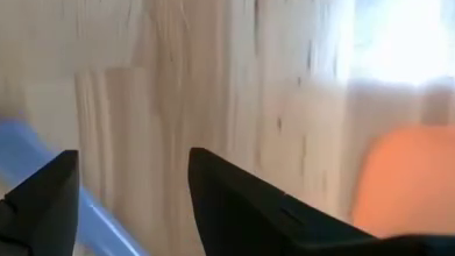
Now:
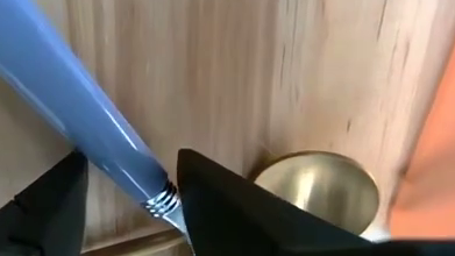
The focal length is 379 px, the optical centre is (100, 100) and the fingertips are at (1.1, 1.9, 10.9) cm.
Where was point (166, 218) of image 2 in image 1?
out of view
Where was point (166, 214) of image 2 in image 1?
out of view
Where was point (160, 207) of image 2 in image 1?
out of view
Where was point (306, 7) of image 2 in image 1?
[247, 158]
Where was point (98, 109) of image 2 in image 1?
[101, 220]
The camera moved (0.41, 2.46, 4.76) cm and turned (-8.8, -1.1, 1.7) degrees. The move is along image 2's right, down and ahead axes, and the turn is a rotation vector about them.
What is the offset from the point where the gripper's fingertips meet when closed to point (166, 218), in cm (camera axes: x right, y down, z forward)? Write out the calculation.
In image 1: out of view, so can't triangulate
Estimated depth ≈ 11.2 cm
Right of the camera = (x − centre x) × depth ÷ focal length = (166 − 100) × 11.2 ÷ 379 = 2.0 cm
Down from the camera = (y − centre y) × depth ÷ focal length = (218 − 100) × 11.2 ÷ 379 = 3.5 cm
Offset = (right, down, depth) − fingertips = (2.0, 3.5, 11.2) − (1.1, 1.9, 10.9) = (0.9, 1.6, 0.3) cm
Between the fingers? maybe
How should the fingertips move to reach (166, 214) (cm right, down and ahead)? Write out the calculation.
In image 1: out of view, so can't triangulate
Estimated depth ≈ 11.1 cm
Right of the camera = (x − centre x) × depth ÷ focal length = (166 − 100) × 11.1 ÷ 379 = 1.9 cm
Down from the camera = (y − centre y) × depth ÷ focal length = (214 − 100) × 11.1 ÷ 379 = 3.3 cm
Offset = (right, down, depth) − fingertips = (1.9, 3.3, 11.1) − (1.1, 1.9, 10.9) = (0.8, 1.4, 0.2) cm
Between the fingers? maybe
